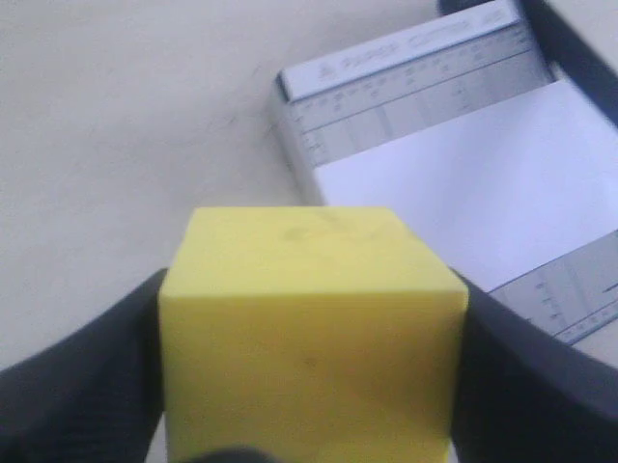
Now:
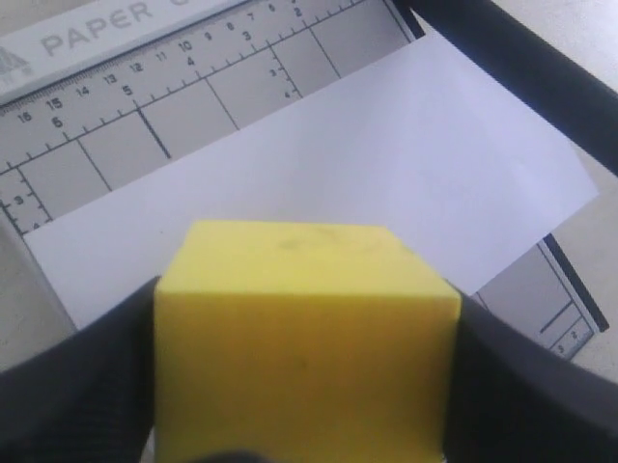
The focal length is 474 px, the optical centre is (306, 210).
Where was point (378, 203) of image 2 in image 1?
[511, 185]
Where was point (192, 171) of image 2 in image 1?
[404, 145]
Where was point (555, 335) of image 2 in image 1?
out of view
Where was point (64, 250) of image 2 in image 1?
[335, 177]
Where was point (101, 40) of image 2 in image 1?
[370, 63]
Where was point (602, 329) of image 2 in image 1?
out of view
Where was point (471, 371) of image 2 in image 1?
on the gripper
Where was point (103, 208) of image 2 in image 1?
[356, 158]
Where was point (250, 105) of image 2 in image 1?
[441, 111]
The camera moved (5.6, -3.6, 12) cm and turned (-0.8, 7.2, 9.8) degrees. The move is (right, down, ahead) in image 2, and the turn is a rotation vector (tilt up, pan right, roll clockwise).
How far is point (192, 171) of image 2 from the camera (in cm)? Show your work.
Match in image 1: (404, 145)
Lens distortion: small
Without the rotation = (404, 145) rotated by (0.8, -7.2, -9.8) degrees = (331, 129)
Shift in x = 331 − 192 = 139 px
Pixels from centre = 331 − 306 = 25 px
Depth = (focal length × move right − pixels from centre × move ahead) / shift = (474 × 5.6 − 25 × 12) / 139 = (2654.4 − 300) / 139 = 2354.4 / 139 = 16.9 cm
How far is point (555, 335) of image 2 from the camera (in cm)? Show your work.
Match in image 1: out of view, so can't triangulate
Depth by eye ≈ 20.8 cm
